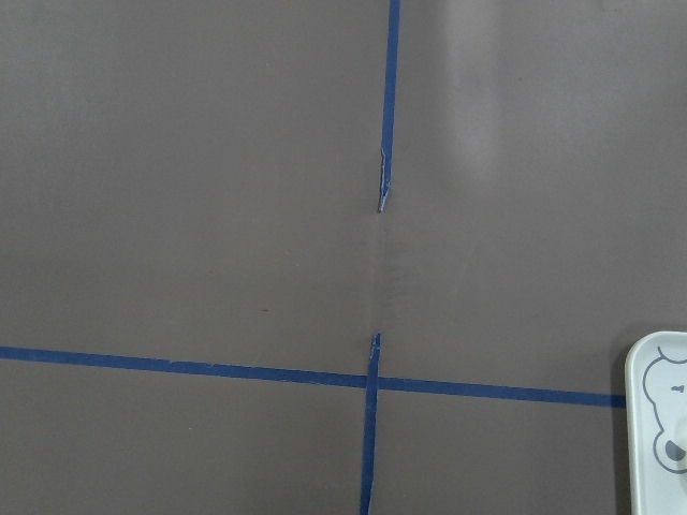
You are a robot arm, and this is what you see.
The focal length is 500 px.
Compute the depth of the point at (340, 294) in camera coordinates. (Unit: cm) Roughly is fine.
43 centimeters
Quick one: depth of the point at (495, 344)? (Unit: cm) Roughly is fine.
42 centimeters
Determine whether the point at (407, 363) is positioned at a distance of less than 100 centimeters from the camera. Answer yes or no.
yes
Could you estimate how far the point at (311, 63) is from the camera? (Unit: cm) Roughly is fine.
47 centimeters
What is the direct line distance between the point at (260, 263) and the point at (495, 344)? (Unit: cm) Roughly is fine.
21 centimeters
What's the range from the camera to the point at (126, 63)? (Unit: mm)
472 millimeters
